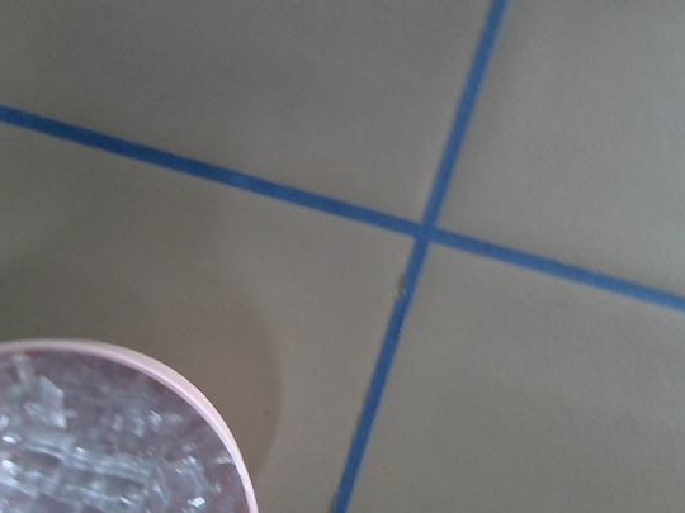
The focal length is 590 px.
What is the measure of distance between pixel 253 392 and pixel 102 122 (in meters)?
0.191

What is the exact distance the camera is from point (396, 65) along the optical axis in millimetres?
365

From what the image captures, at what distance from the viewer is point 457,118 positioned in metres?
0.371

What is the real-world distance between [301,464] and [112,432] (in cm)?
12.7

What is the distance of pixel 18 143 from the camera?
1.141 feet

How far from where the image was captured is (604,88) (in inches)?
14.86

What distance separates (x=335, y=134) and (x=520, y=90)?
0.120 m

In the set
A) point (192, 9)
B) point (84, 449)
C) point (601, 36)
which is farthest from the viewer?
point (601, 36)

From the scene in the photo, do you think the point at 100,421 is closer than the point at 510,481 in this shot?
Yes

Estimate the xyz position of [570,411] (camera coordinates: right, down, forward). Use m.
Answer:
(0.150, 0.102, 0.392)

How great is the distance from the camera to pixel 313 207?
36.6 cm

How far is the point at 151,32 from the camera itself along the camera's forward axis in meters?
0.350

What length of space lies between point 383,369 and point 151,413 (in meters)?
0.146

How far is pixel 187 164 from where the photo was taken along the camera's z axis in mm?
358

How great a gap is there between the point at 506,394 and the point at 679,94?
0.222 meters

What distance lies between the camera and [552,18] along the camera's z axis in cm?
37.1

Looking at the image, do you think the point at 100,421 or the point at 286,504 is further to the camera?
the point at 286,504

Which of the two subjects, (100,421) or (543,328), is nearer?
(100,421)

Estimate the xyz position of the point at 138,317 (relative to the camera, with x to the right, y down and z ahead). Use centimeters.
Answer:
(-12.7, 3.8, 36.2)

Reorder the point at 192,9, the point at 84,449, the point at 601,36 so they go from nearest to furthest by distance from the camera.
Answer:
1. the point at 84,449
2. the point at 192,9
3. the point at 601,36

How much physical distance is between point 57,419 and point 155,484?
6.2 centimetres

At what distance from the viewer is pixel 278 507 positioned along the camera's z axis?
0.378 m

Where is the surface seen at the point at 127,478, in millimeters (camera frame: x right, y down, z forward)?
(-115, 119, 308)
